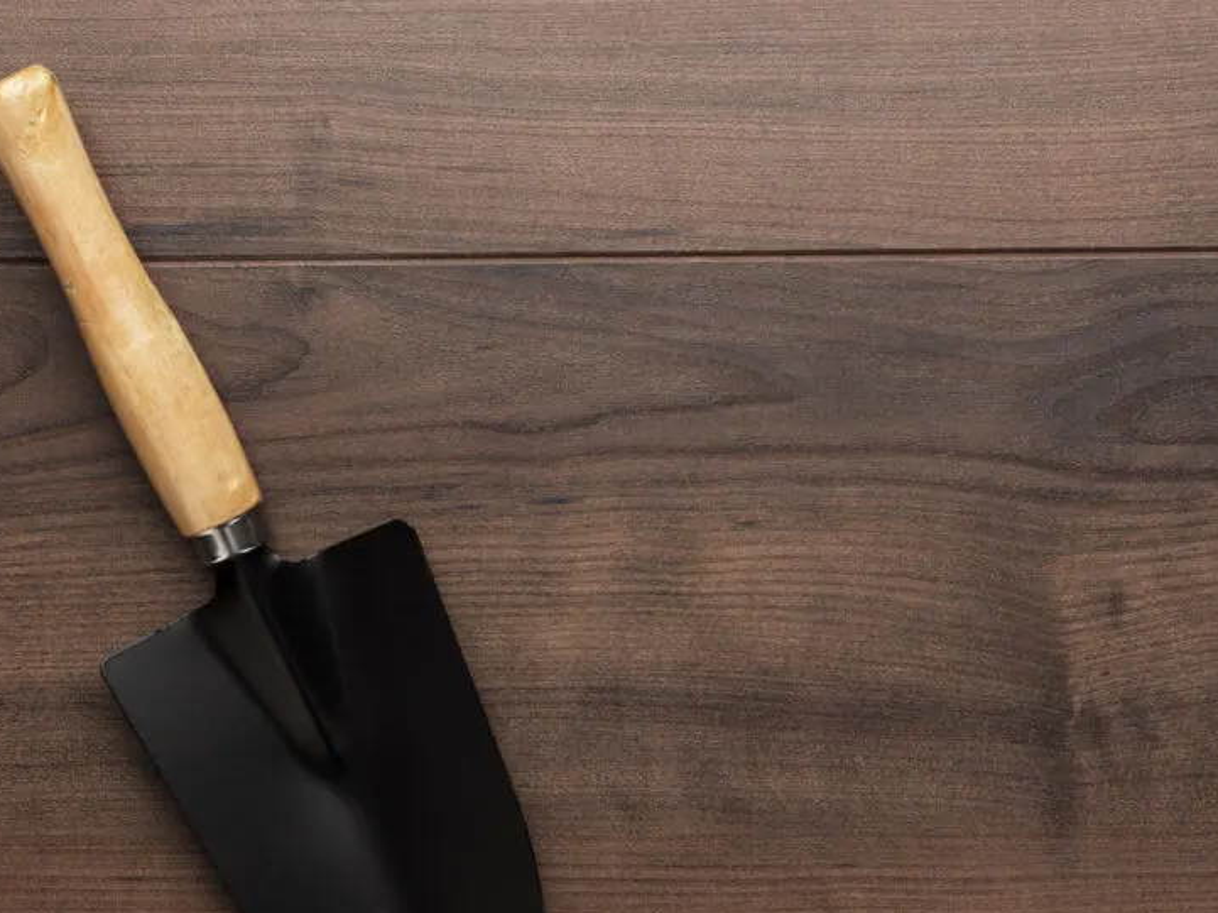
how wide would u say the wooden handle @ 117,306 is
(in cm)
2.1 centimeters
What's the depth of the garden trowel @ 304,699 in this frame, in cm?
63.4 centimeters
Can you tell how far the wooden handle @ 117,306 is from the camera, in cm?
61.5 centimeters
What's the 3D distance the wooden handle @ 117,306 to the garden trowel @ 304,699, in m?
0.110 meters
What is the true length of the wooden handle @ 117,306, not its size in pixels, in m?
0.124 meters
